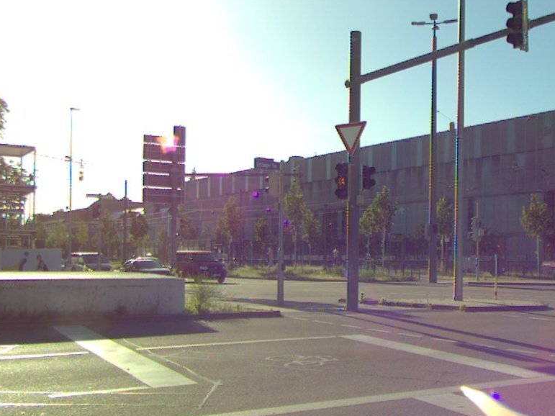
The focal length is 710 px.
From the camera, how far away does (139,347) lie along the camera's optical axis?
9.45 metres

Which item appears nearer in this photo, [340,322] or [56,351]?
[56,351]

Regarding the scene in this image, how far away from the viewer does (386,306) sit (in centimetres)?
1582

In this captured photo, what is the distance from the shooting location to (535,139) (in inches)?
3052

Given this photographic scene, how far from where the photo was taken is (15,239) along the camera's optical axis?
50.7 m

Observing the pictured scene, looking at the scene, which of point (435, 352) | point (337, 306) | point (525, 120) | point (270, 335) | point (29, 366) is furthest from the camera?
point (525, 120)

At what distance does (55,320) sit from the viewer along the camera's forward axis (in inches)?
479

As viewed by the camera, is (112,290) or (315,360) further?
(112,290)

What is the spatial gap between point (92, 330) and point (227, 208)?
49775mm

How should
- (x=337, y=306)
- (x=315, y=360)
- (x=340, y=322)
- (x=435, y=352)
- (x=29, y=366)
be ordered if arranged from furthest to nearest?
(x=337, y=306) → (x=340, y=322) → (x=435, y=352) → (x=315, y=360) → (x=29, y=366)

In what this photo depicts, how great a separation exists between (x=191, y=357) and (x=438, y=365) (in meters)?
2.97

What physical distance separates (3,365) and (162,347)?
216cm

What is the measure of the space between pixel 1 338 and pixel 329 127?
29.1 feet

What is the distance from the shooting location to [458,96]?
19.8 meters

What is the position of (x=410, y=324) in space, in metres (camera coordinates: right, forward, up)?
(2.40, 12.51, -2.01)

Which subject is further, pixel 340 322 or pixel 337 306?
pixel 337 306

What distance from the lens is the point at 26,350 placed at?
910cm

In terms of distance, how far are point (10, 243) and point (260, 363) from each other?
41.2 meters

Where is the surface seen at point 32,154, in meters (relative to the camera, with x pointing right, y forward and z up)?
(-16.39, 48.95, 3.40)

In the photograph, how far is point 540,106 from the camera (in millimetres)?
76977

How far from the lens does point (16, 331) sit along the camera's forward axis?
10.8 m

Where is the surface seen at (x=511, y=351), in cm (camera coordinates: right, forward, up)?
(323, 954, -190)

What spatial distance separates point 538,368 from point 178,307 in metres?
7.39
